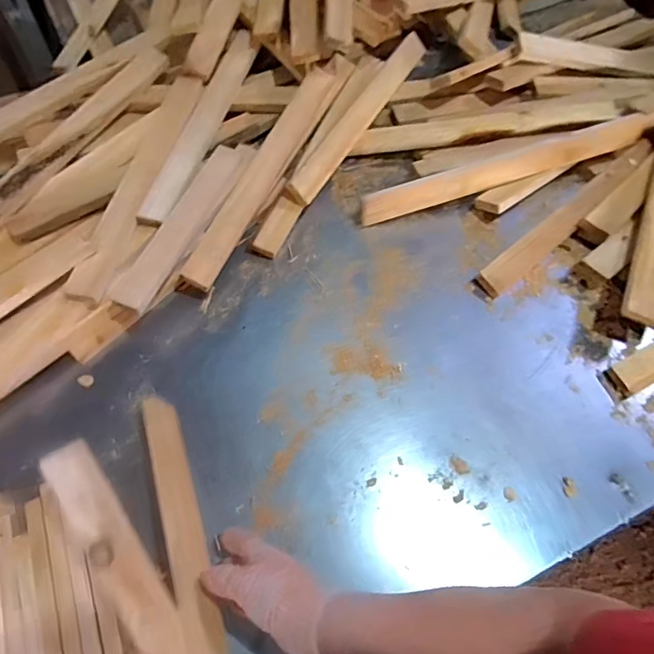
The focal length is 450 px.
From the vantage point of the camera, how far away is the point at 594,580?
1294 mm

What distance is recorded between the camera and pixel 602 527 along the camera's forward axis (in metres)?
0.609

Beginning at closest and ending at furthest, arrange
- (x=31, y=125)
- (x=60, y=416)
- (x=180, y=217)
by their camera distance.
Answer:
(x=60, y=416), (x=180, y=217), (x=31, y=125)

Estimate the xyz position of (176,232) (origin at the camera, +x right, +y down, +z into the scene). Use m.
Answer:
(-0.249, -0.153, 0.727)

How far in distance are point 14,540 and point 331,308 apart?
0.533 metres

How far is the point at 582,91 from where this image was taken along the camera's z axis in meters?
1.022

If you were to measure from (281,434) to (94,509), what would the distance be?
27.2 cm

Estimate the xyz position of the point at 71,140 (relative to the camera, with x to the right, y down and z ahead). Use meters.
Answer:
(-0.470, -0.339, 0.803)

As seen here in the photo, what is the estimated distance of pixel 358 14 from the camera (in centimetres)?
98.8

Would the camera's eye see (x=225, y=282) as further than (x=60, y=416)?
Yes

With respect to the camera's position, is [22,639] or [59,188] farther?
[59,188]

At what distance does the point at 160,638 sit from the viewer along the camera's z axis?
40.2 centimetres

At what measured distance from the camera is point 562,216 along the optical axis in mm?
866

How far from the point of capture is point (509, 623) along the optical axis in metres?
0.342

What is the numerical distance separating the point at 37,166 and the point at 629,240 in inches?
40.39

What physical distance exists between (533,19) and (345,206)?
0.872 m

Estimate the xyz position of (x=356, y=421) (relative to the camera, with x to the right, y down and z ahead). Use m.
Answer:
(0.041, 0.138, 0.645)

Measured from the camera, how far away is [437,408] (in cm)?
67.1

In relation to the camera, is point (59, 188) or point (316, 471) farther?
point (59, 188)

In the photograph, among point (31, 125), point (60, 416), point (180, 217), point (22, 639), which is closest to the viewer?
point (22, 639)

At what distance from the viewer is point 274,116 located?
0.902m

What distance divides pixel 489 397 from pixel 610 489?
7.55 inches

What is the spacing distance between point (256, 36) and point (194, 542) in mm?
951
